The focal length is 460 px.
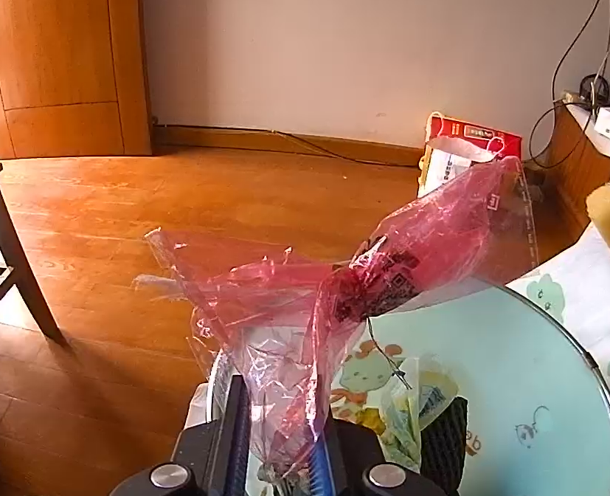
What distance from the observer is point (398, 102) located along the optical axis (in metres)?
1.66

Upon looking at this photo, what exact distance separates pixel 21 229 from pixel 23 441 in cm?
82.4

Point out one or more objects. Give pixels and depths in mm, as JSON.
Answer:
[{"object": "plastic bag", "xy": [347, 295], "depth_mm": 137}]

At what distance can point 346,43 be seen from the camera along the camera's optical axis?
5.073 feet

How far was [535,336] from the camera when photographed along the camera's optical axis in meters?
0.27

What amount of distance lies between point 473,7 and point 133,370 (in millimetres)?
1582

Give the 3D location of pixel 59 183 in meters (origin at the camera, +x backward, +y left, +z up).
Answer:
(-1.553, 0.933, 0.261)

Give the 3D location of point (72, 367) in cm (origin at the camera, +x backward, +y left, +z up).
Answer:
(-91.2, 52.6, -26.8)

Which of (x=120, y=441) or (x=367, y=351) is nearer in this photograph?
(x=367, y=351)

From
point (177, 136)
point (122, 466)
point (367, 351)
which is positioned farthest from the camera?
point (177, 136)

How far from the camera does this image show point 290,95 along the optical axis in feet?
5.51

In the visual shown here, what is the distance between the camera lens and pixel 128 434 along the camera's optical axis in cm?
80.1

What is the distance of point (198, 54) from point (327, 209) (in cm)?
78.0

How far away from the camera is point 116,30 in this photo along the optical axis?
141.2 cm

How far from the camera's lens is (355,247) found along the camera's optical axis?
134.6cm

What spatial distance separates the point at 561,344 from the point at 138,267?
114.2 centimetres

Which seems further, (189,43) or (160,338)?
(189,43)

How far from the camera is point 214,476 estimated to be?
2.98 inches
